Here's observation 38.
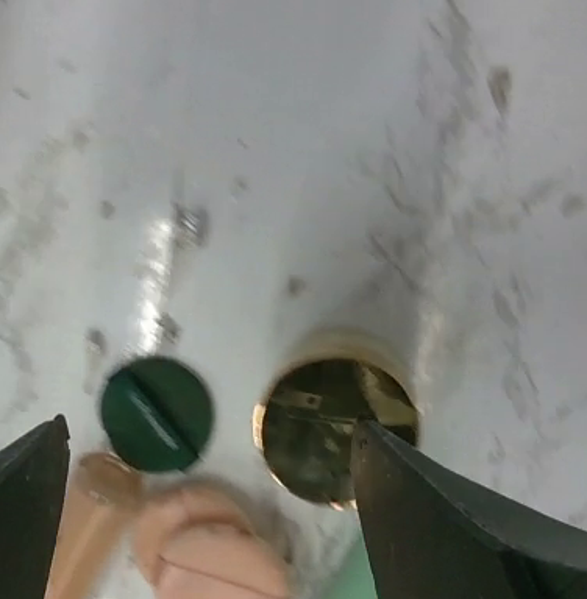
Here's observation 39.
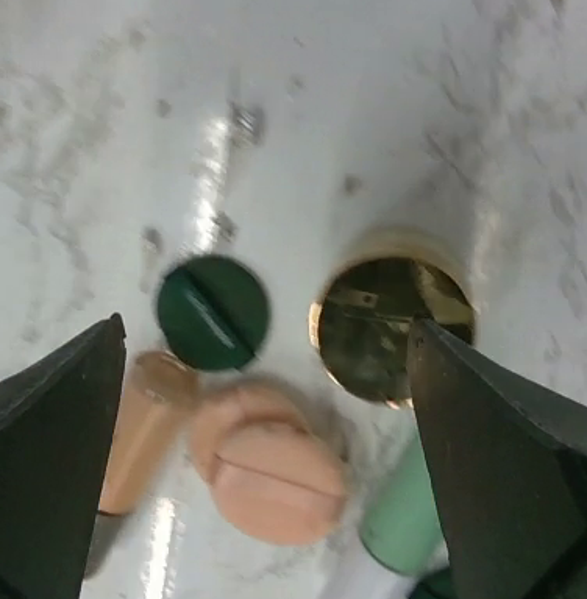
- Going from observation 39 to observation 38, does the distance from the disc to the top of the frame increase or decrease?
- Increase
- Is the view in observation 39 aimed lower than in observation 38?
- Yes
